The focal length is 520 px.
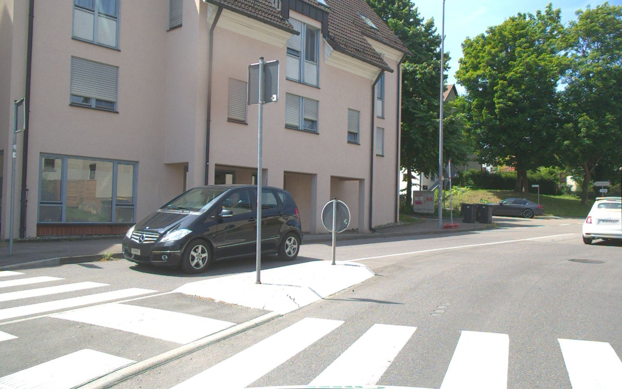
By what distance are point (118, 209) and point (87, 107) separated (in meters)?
3.06

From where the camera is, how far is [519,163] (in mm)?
49466

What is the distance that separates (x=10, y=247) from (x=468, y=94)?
4206cm

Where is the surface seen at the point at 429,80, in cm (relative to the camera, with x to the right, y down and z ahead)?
(668, -624, 3094)

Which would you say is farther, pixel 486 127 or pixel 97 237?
pixel 486 127

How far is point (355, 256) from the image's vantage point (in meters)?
12.6

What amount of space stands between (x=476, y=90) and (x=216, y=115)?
35.7 meters

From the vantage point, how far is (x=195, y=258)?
9.37 meters

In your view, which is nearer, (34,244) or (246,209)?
(246,209)

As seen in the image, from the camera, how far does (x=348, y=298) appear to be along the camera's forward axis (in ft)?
24.9

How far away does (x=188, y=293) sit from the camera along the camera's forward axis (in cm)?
744

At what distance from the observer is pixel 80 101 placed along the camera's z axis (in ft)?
51.5

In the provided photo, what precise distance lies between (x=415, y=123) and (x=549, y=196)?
28.8 meters

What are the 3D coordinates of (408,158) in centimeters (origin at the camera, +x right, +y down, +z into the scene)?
(682, -235, 3859)

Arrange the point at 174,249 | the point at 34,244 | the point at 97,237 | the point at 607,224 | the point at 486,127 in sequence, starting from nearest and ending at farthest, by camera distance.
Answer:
the point at 174,249 < the point at 34,244 < the point at 97,237 < the point at 607,224 < the point at 486,127

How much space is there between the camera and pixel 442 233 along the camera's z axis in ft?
69.0

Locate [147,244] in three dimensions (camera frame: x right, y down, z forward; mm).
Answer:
(-3025, 917, 9398)

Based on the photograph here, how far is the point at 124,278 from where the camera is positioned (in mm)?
8799

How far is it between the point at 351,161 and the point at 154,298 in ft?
50.9

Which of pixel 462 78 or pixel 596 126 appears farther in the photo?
pixel 462 78

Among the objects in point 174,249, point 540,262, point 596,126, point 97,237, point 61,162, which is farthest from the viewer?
point 596,126

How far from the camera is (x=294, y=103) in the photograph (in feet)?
63.8

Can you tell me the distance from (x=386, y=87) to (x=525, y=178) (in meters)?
32.4
